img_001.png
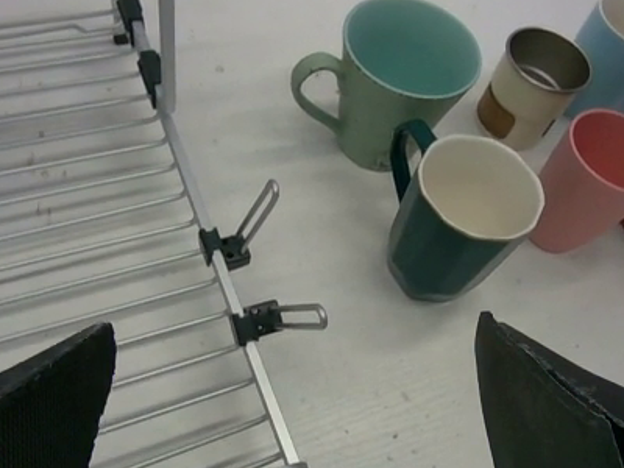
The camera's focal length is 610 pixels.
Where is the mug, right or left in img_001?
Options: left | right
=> right
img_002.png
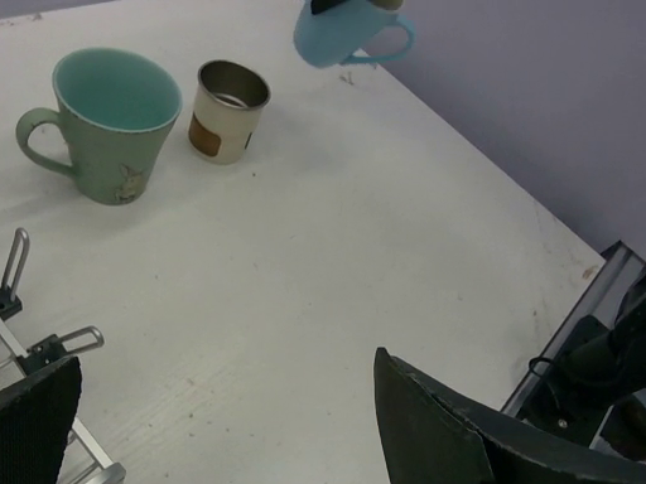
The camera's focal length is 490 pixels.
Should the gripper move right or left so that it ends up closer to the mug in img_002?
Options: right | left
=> left
